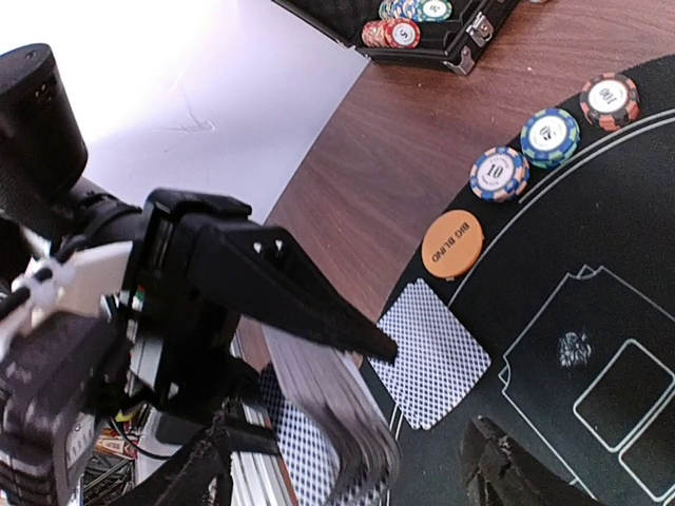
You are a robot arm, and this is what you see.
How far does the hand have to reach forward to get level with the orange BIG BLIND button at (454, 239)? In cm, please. 15.4
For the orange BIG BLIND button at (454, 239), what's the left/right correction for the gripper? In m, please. 0.073 right
